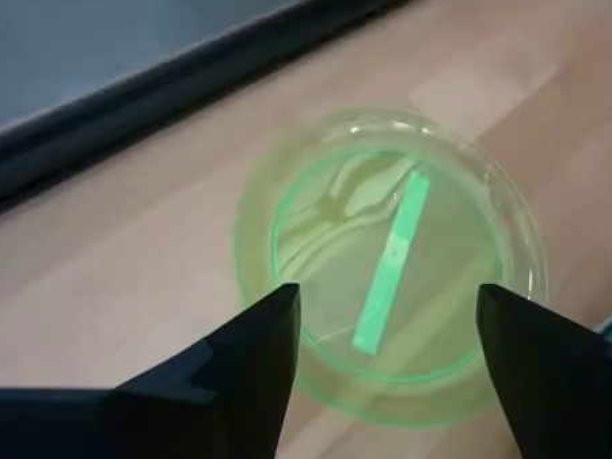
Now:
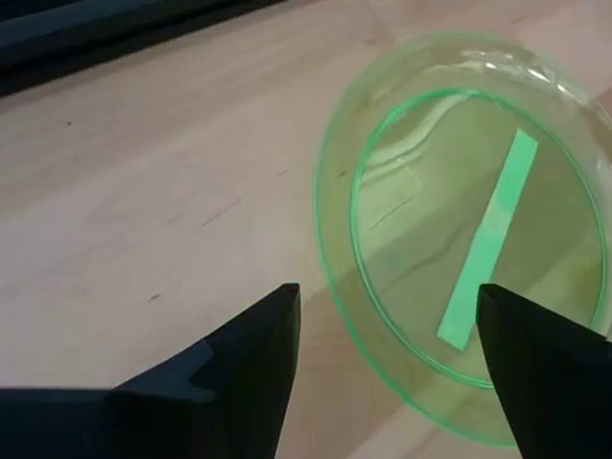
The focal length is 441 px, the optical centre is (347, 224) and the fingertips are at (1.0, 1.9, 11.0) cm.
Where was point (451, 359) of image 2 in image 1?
[366, 363]
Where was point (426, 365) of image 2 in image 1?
[343, 371]
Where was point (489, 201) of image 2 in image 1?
[388, 235]
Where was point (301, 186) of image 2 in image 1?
[227, 247]
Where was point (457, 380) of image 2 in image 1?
[374, 380]
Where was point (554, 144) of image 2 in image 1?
[446, 180]
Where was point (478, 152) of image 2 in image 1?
[378, 197]
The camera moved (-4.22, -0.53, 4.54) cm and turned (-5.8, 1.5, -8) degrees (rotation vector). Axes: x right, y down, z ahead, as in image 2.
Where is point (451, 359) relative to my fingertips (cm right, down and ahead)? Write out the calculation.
Match in image 1: (366, 363)
Lens distortion: small
Without the rotation = (366, 363) rotated by (5.8, -1.5, 8) degrees = (338, 316)
Parallax in x = 338 - 451 = -113 px
Pixels from centre = 338 - 347 = -9 px
Depth = (focal length * move right - pixels from centre * move ahead) / parallax = (441 * (-4.22) - (-9) * 4.54) / (-113) = (-1861.02 - (-40.86)) / (-113) = -1820.16 / (-113) = 16.1 cm
Right of the camera = (x - centre x) * depth / focal length = (451 - 347) * 16.1 / 441 = 3.8 cm
Down from the camera = (y - centre y) * depth / focal length = (359 - 224) * 16.1 / 441 = 4.9 cm
From the fingertips = (right, down, depth) - fingertips = (3.8, 4.9, 16.1) - (1.0, 1.9, 11.0) = (2.8, 3.0, 5.1) cm
Between the fingers? no
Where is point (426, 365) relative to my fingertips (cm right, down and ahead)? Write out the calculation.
Match in image 1: (343, 371)
Lens distortion: small
Without the rotation = (343, 371) rotated by (5.8, -1.5, 8) degrees = (315, 320)
Parallax in x = 315 - 426 = -111 px
Pixels from centre = 315 - 347 = -32 px
Depth = (focal length * move right - pixels from centre * move ahead) / parallax = (441 * (-4.22) - (-32) * 4.54) / (-111) = (-1861.02 - (-145.28)) / (-111) = -1715.74 / (-111) = 15.5 cm
Right of the camera = (x - centre x) * depth / focal length = (426 - 347) * 15.5 / 441 = 2.8 cm
Down from the camera = (y - centre y) * depth / focal length = (365 - 224) * 15.5 / 441 = 5.0 cm
From the fingertips = (right, down, depth) - fingertips = (2.8, 5.0, 15.5) - (1.0, 1.9, 11.0) = (1.8, 3.1, 4.5) cm
Between the fingers? no
